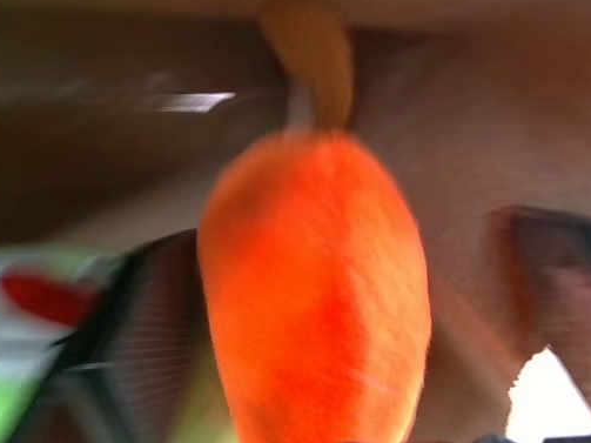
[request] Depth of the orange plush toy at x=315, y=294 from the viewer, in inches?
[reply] approx. 3.1 in
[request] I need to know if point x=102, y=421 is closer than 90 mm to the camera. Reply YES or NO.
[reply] YES
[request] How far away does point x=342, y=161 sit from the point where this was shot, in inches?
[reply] approx. 3.5 in
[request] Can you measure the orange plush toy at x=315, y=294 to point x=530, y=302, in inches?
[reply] approx. 1.7 in
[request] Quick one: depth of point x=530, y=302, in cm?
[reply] approx. 8.9 cm
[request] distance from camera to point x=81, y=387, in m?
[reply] approx. 0.064 m
